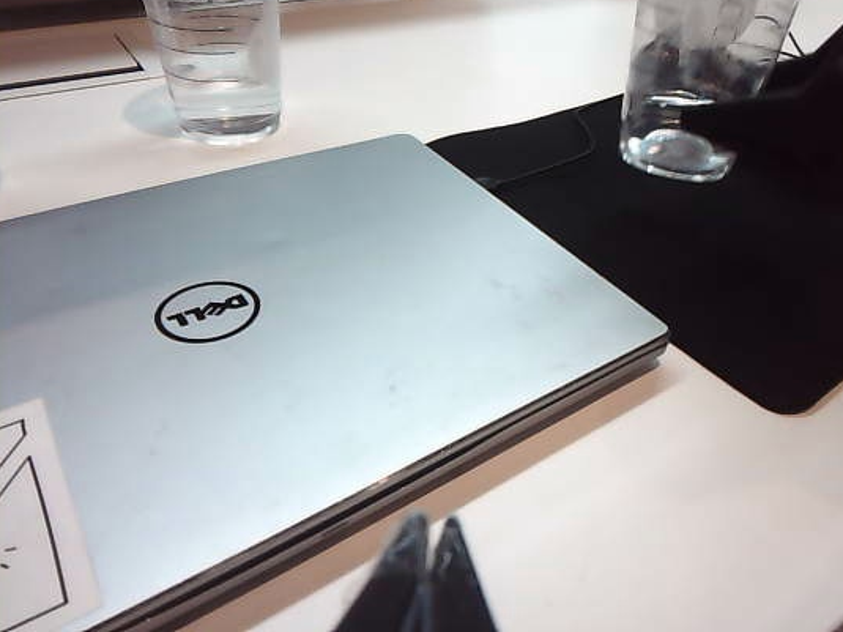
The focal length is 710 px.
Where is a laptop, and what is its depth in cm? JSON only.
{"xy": [271, 349], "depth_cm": 28.4}
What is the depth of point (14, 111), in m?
0.485
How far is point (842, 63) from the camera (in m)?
0.316
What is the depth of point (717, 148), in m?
0.364
